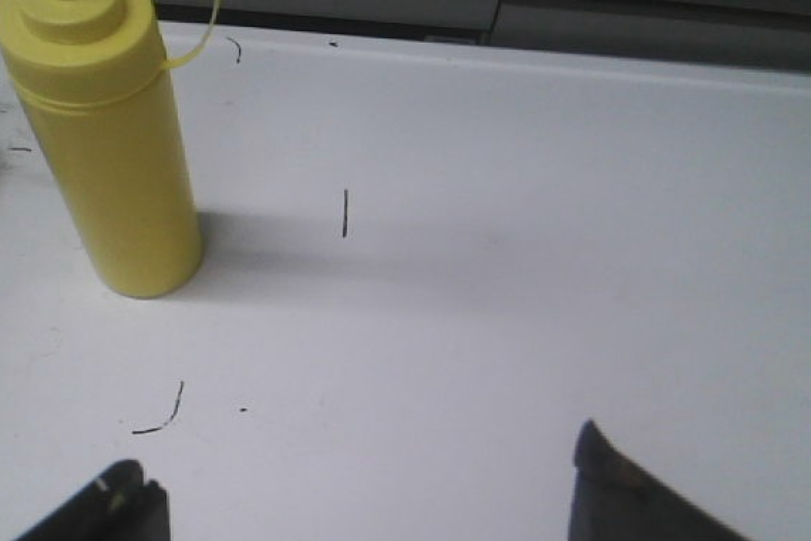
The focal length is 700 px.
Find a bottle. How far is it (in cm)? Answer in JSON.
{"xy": [81, 49], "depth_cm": 26.4}
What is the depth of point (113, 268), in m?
0.38
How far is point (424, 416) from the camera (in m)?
0.38
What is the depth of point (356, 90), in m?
0.50
